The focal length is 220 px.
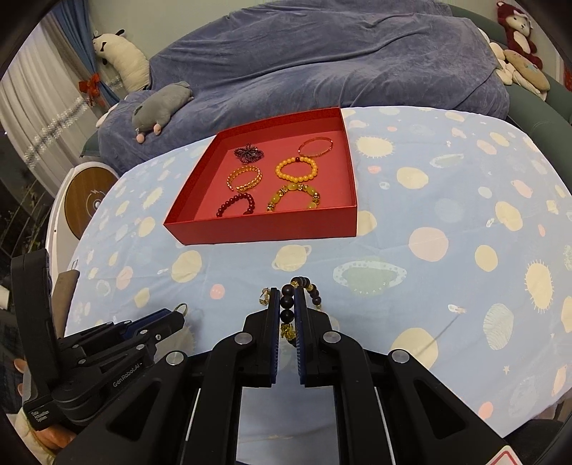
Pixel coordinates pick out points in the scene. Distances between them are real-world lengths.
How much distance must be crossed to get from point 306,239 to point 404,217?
11.9 centimetres

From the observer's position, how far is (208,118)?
2.765ft

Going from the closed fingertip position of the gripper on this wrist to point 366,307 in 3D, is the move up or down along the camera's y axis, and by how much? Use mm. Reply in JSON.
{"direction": "down", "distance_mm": 26}

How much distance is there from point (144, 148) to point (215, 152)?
35.48 inches

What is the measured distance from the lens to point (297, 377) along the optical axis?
17.1 cm

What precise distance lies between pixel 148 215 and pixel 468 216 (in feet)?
1.754

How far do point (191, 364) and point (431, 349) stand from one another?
190 mm

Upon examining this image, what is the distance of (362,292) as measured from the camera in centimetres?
20.0

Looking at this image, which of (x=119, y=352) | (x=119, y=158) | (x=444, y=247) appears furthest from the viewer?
(x=119, y=158)

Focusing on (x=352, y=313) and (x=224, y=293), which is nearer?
(x=352, y=313)

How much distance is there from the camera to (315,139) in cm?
36.0

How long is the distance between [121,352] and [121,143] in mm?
1323

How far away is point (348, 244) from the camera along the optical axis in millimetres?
233

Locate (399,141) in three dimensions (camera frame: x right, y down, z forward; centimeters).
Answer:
(19.0, -16.8, 31.2)

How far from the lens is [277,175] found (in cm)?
32.5

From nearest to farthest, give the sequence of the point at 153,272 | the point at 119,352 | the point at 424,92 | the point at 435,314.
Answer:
the point at 119,352 < the point at 435,314 < the point at 153,272 < the point at 424,92

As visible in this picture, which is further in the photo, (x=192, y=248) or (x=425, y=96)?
(x=425, y=96)

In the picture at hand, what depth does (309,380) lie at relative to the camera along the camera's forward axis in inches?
2.42

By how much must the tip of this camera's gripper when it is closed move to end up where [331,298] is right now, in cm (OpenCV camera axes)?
(4.1, 1.9, 7.6)

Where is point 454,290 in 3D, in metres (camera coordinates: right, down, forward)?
(0.165, 0.049, 0.169)

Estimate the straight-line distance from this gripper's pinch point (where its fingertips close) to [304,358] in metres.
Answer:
0.061

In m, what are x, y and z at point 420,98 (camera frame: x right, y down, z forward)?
(0.536, -0.570, 0.636)

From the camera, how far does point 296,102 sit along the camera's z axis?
0.755 meters

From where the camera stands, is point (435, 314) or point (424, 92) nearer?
point (435, 314)

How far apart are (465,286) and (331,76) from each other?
889 mm

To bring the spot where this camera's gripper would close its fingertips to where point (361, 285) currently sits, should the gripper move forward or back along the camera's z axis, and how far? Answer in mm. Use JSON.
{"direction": "forward", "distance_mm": 75}

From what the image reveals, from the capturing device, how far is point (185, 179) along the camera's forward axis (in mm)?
413
